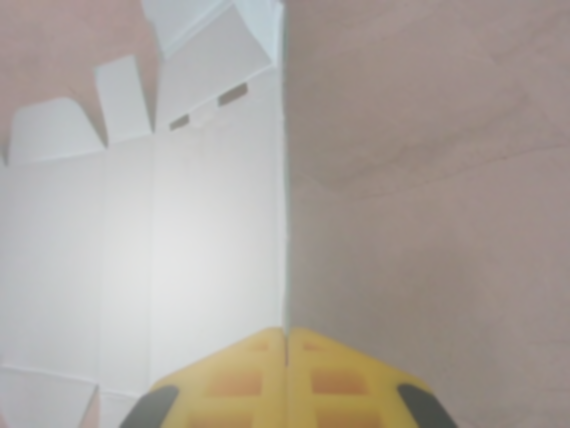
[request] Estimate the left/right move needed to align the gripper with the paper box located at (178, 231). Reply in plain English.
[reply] From here, 54 mm left.
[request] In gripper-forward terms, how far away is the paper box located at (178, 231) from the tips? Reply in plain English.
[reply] Approximately 88 mm.
